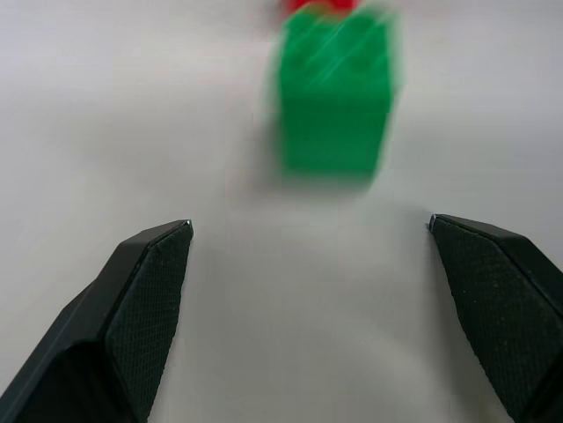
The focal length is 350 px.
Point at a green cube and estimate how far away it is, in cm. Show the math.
Position in the image: (334, 92)
Edges: (276, 83), (394, 93)
Span in the image = sqrt((394 - 276)^2 + (93 - 83)^2) = 118 px
True span: about 2.8 cm
Depth = focal length * true span / span in the image = 350 * 2.8 / 118 = 8.3 cm
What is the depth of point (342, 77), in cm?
8.5
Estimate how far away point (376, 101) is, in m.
0.084
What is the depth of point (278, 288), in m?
0.088
